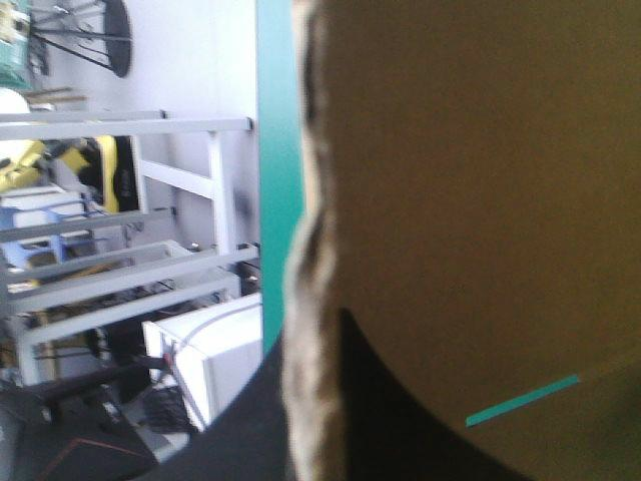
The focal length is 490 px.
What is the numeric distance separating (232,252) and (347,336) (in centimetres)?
285.4

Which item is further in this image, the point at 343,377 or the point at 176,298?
the point at 176,298

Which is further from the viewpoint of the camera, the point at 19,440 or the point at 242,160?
the point at 242,160

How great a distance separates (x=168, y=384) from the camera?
221.4 cm

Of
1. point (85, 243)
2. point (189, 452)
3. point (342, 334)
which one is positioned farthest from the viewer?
point (85, 243)

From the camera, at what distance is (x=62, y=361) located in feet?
9.777

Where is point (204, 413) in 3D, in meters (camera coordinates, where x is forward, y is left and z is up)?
(2.030, 0.453, -0.806)

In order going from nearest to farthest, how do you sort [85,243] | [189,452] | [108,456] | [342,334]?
[189,452], [342,334], [108,456], [85,243]

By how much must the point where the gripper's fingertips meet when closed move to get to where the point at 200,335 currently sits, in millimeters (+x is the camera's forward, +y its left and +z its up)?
(2022, 499, -484)

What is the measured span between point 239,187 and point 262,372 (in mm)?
2775

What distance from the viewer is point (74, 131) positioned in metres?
2.099

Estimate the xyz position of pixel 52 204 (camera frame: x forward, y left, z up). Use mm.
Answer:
(4700, 2477, 101)

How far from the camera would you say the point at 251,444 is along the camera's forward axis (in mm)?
66

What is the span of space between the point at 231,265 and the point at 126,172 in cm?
204.7

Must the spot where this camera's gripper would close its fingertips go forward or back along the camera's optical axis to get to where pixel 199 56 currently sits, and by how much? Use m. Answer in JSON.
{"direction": "forward", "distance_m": 2.631}

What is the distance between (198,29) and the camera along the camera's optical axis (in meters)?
2.696

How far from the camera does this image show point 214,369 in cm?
200.0

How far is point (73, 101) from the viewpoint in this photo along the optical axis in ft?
15.067

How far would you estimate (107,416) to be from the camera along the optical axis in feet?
6.323

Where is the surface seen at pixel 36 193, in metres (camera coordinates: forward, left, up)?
(4.713, 2.633, 0.206)

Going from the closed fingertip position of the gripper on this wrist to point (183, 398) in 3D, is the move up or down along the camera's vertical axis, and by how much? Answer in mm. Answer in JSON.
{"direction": "down", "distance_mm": 762}

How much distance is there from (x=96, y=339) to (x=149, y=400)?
1.082 m

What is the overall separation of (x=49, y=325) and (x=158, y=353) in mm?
667

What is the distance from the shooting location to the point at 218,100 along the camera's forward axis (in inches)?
106.53

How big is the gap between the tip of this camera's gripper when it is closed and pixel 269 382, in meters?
0.037

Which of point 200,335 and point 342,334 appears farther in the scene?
point 200,335

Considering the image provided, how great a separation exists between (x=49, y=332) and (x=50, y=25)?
2.879 m
